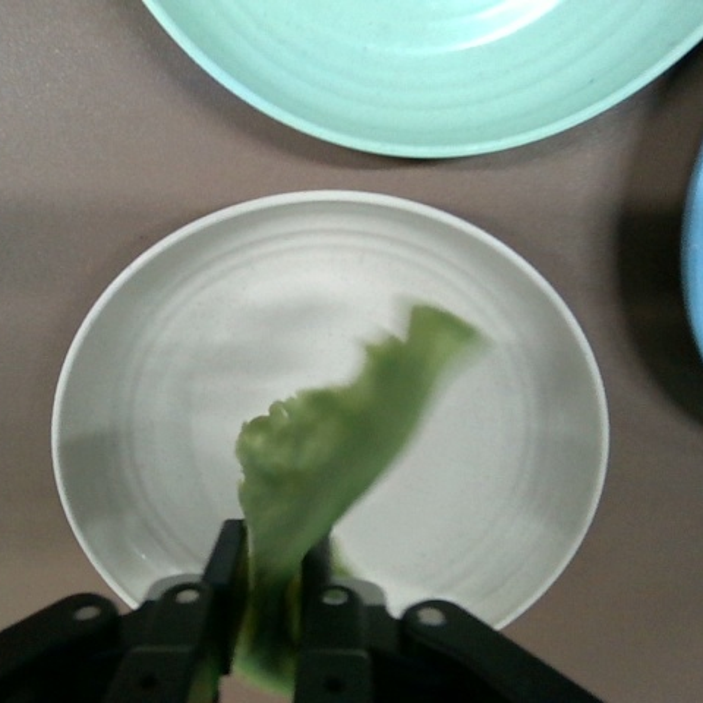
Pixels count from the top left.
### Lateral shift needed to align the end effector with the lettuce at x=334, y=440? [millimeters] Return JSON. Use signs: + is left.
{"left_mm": -18}

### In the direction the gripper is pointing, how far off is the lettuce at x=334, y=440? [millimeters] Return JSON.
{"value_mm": 24}

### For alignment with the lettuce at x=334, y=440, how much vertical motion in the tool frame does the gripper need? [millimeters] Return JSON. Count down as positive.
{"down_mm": -33}

